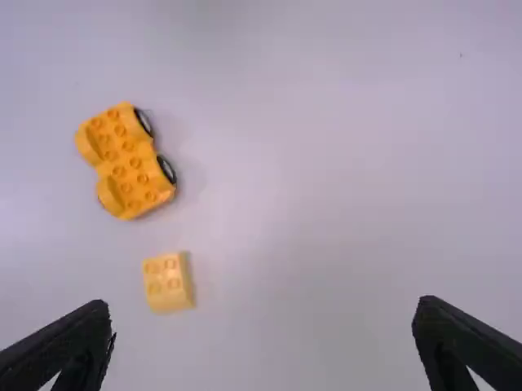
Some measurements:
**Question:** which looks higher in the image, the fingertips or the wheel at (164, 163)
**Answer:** the wheel at (164, 163)

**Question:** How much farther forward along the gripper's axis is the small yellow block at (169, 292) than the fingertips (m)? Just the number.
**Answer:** 0.124

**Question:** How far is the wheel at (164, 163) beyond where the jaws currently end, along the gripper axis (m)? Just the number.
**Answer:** 0.186

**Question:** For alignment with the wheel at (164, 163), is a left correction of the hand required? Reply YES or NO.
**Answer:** YES

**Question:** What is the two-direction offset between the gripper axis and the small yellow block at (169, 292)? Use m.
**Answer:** left: 0.075 / down: 0.104

